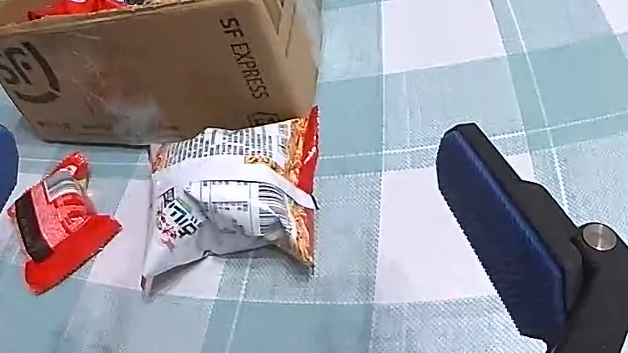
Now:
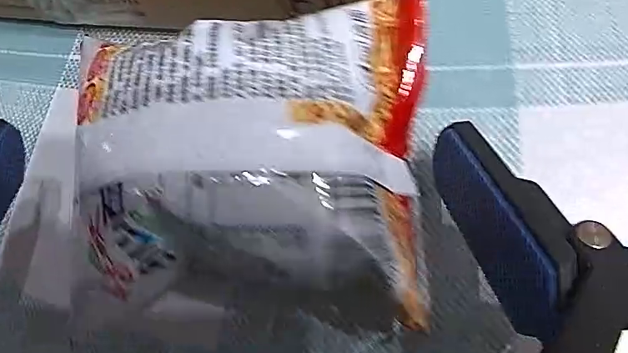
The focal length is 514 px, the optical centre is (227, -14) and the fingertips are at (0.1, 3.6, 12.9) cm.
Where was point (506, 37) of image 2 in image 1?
[380, 137]
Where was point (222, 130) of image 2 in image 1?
[215, 166]
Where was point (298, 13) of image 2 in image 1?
[255, 126]
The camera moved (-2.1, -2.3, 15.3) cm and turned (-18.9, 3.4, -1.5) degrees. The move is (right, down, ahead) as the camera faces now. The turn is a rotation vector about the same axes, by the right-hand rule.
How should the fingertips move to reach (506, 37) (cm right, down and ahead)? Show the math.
Same point in image 1: (380, 137)
Lens distortion: too large to triangulate
Depth ≈ 15.0 cm
Right of the camera ≈ 9.2 cm
Down from the camera ≈ 1.6 cm
Offset = (right, down, depth) - fingertips = (9.2, 1.6, 15.0) - (0.1, 3.6, 12.9) = (9.1, -2.0, 2.1) cm
Is that point where the fingertips would close? no
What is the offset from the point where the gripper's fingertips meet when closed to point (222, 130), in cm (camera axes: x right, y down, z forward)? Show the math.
Same point in image 1: (215, 166)
Lens distortion: too large to triangulate
Depth ≈ 9.8 cm
Right of the camera = (x - centre x) × depth / focal length = (222 - 227) × 9.8 / 514 = -0.1 cm
Down from the camera = (y - centre y) × depth / focal length = (130 - (-14)) × 9.8 / 514 = 2.7 cm
Offset = (right, down, depth) - fingertips = (-0.1, 2.7, 9.8) - (0.1, 3.6, 12.9) = (-0.2, -0.9, -3.1) cm
Is that point where the fingertips would close? maybe
